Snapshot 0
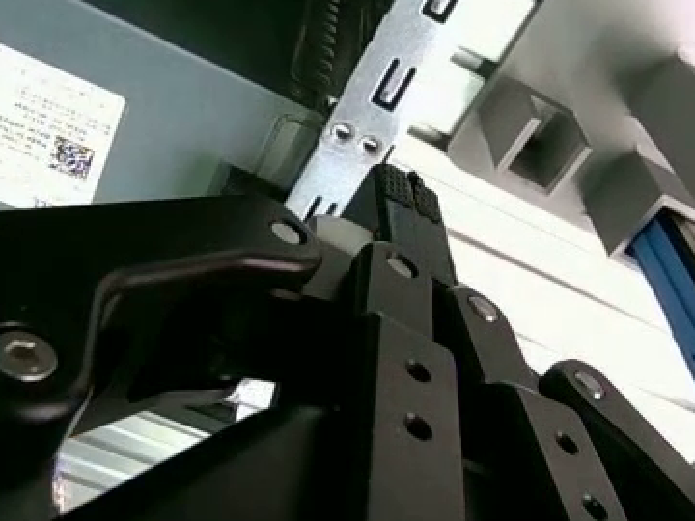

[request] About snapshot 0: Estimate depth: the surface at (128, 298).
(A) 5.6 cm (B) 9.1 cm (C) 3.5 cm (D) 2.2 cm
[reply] (B)
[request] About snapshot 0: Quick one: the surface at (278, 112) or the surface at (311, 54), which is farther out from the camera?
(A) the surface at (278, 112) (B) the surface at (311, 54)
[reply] (B)
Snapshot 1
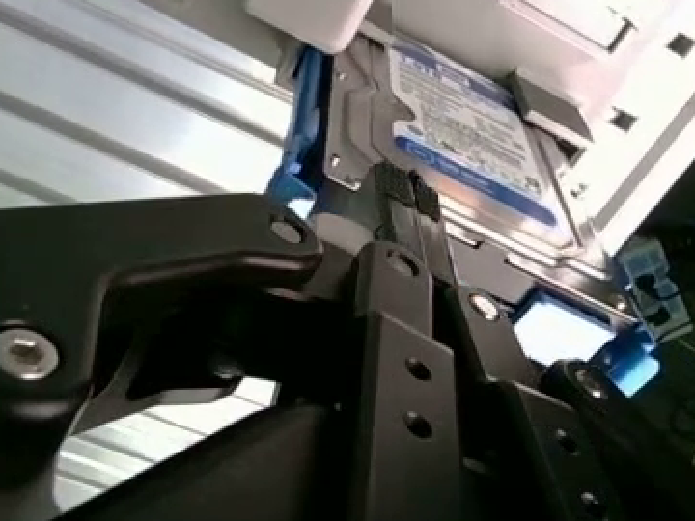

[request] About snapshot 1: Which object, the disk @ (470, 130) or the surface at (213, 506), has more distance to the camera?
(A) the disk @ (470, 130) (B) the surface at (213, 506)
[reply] (A)
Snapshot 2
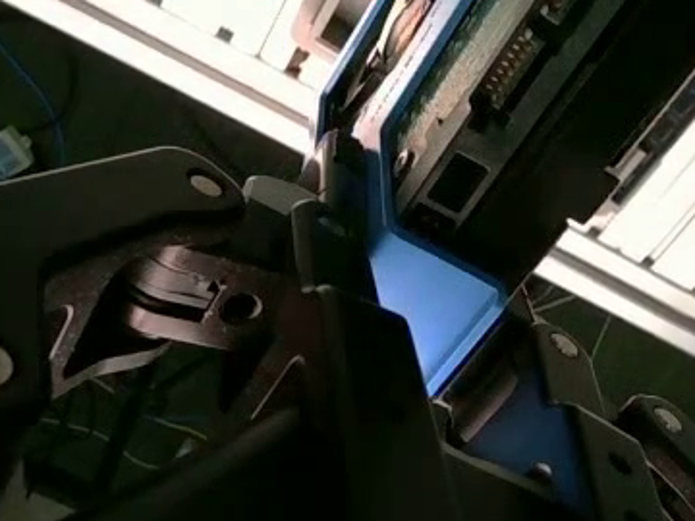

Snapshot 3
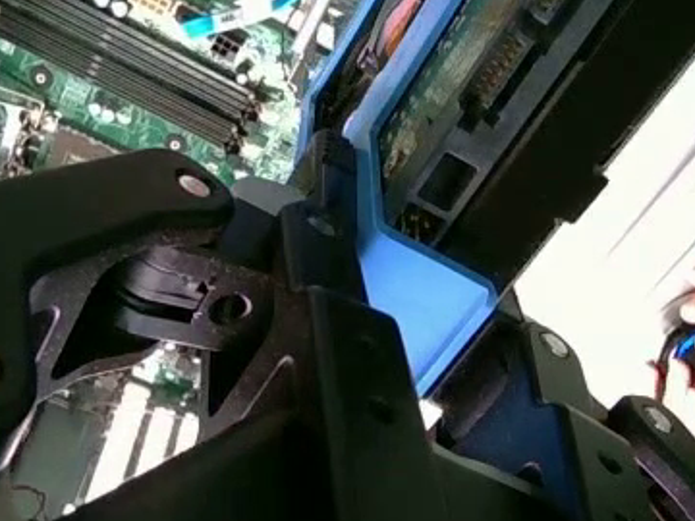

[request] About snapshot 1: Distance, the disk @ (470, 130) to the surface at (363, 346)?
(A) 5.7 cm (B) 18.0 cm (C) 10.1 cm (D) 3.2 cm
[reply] (B)
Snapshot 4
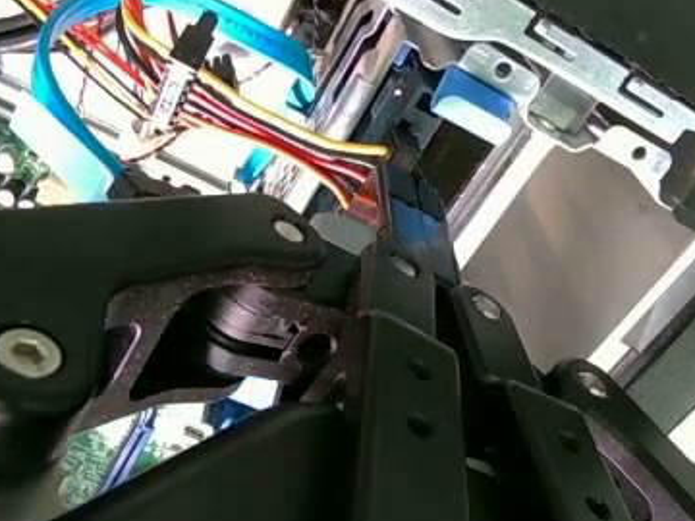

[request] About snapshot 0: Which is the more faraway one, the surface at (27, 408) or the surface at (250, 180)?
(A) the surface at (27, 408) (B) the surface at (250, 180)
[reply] (B)
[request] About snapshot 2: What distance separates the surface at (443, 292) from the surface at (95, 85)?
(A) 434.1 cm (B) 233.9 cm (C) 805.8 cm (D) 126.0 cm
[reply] (D)
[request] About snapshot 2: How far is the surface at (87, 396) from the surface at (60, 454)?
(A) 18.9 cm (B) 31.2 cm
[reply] (A)
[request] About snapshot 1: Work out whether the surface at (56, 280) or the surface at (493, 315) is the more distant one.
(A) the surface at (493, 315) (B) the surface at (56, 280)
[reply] (A)
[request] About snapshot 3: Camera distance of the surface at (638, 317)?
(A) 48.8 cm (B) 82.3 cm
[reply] (A)
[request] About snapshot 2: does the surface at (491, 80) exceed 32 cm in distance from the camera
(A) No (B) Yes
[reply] (A)
